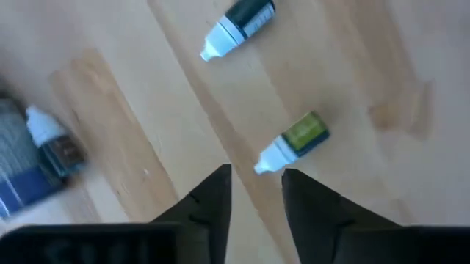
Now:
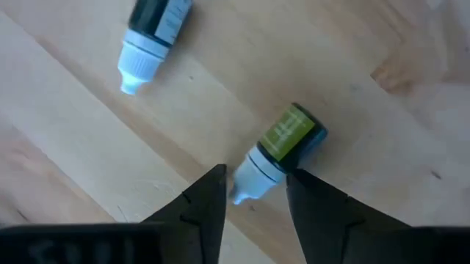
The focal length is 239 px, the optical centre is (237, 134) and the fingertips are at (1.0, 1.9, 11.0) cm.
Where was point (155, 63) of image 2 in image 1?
[232, 46]
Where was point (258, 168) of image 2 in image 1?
[281, 151]
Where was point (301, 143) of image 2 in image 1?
[313, 141]
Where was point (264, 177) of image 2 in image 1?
[283, 158]
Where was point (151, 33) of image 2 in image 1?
[241, 27]
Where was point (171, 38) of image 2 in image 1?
[250, 34]
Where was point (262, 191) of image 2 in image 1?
[279, 166]
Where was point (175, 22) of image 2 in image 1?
[258, 25]
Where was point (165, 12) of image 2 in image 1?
[255, 17]
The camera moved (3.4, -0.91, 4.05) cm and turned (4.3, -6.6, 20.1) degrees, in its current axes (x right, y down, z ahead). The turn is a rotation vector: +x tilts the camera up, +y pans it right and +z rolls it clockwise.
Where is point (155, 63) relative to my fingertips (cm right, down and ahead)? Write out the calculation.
Same point in image 1: (232, 46)
Lens distortion: small
Without the rotation = (232, 46) rotated by (-4.3, 6.6, -20.1) degrees = (233, 68)
Parallax in x = 233 − 155 = 78 px
Pixels from centre = 233 − 237 = -4 px
Depth = (focal length × move right − pixels from centre × move ahead) ÷ parallax = (239 × 3.4 − (-4) × 4.05) ÷ 78 = (812.6 − (-16.2)) ÷ 78 = 828.8 ÷ 78 = 10.6 cm
Right of the camera = (x − centre x) × depth ÷ focal length = (155 − 237) × 10.6 ÷ 239 = -3.6 cm
Down from the camera = (y − centre y) × depth ÷ focal length = (63 − 134) × 10.6 ÷ 239 = -3.1 cm
Offset = (right, down, depth) − fingertips = (-3.6, -3.1, 10.6) − (1.0, 1.9, 11.0) = (-4.6, -5.0, -0.4) cm
Between the fingers? no
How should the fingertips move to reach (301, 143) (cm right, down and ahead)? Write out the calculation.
Same point in image 1: (313, 141)
Lens distortion: small
Without the rotation = (313, 141) rotated by (-4.3, 6.6, -20.1) degrees = (345, 127)
Parallax in x = 345 − 301 = 44 px
Pixels from centre = 345 − 237 = 108 px
Depth = (focal length × move right − pixels from centre × move ahead) ÷ parallax = (239 × 3.4 − 108 × 4.05) ÷ 44 = (812.6 − 437.4) ÷ 44 = 375.2 ÷ 44 = 8.5 cm
Right of the camera = (x − centre x) × depth ÷ focal length = (301 − 237) × 8.5 ÷ 239 = 2.3 cm
Down from the camera = (y − centre y) × depth ÷ focal length = (143 − 134) × 8.5 ÷ 239 = 0.3 cm
Offset = (right, down, depth) − fingertips = (2.3, 0.3, 8.5) − (1.0, 1.9, 11.0) = (1.3, -1.6, -2.5) cm
Between the fingers? no
